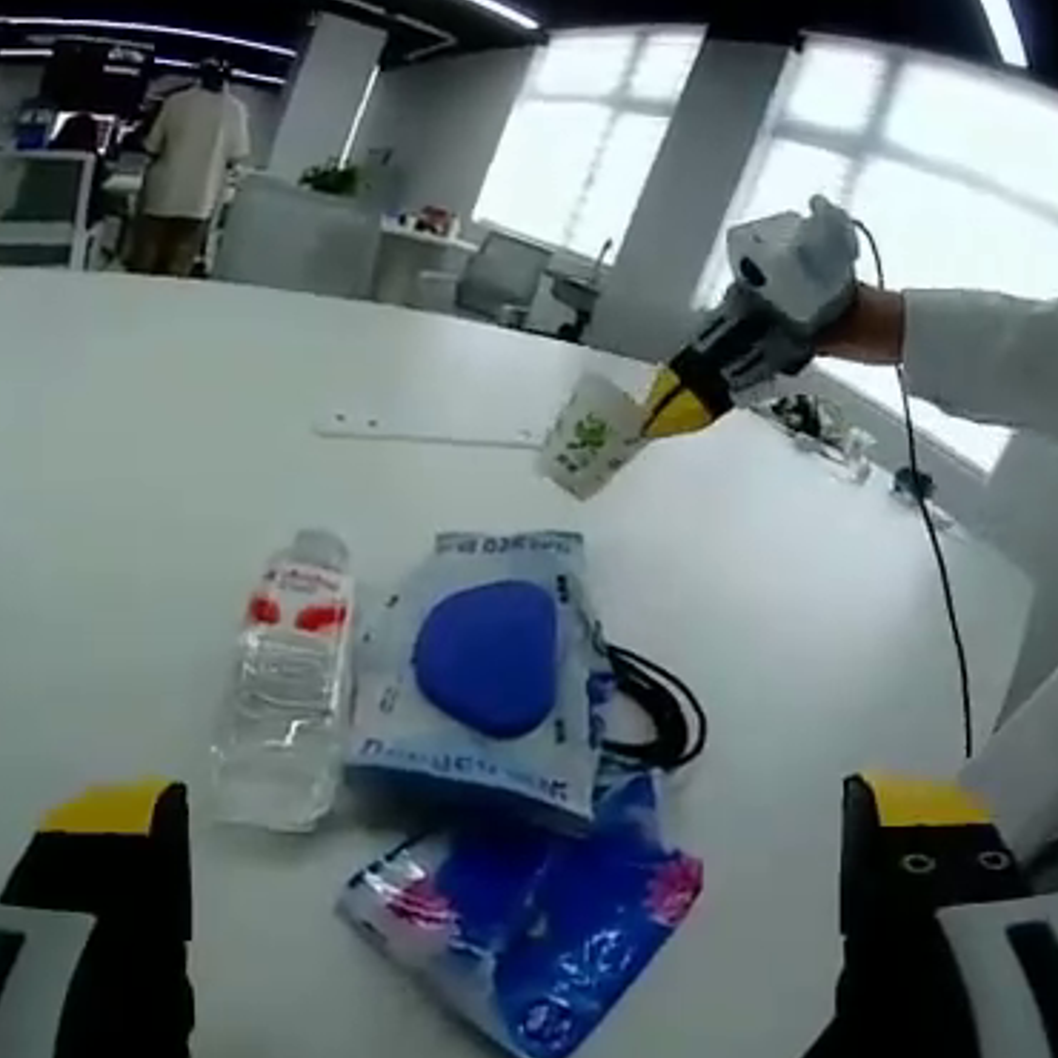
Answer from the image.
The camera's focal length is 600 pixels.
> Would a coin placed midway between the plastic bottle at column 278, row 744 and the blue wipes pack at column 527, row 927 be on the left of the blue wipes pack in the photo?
Yes
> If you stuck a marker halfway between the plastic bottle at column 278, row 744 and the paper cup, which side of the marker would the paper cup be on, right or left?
Right
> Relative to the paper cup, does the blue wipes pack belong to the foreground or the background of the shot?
The foreground
